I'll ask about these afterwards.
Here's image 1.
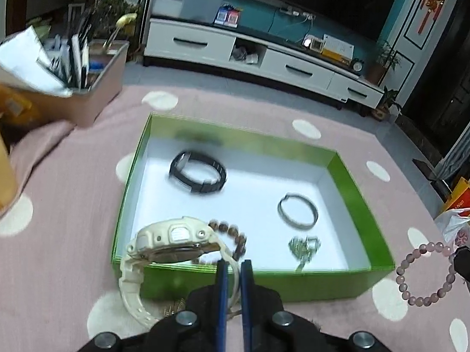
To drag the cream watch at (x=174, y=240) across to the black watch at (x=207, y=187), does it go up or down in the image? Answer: up
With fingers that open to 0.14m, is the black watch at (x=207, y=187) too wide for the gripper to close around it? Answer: no
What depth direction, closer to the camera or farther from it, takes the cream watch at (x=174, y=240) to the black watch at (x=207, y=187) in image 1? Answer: farther
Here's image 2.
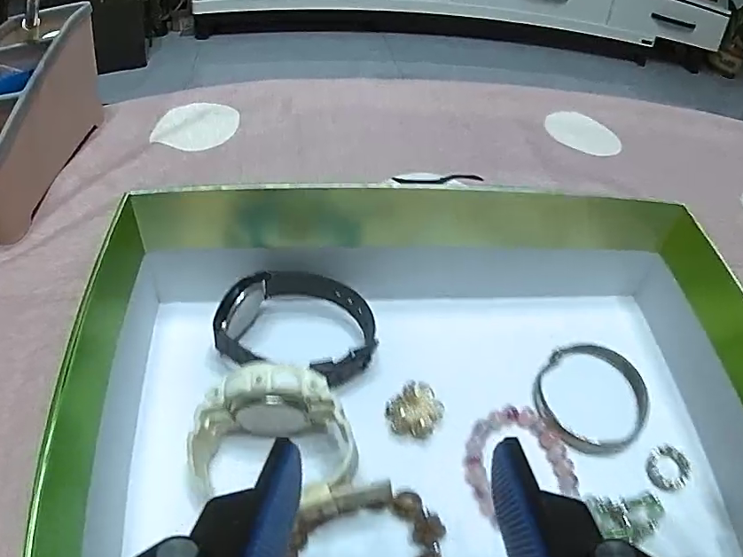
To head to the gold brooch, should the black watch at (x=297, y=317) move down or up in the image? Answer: down
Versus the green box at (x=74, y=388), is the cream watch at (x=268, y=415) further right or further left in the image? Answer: right
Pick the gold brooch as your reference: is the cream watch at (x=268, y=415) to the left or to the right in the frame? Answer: left
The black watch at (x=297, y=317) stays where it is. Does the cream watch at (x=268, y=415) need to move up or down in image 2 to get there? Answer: up
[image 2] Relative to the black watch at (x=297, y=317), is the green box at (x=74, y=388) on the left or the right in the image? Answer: left
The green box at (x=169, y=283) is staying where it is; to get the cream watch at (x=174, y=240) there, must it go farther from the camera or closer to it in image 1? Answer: farther
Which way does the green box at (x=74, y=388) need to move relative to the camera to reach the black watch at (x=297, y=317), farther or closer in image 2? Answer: farther
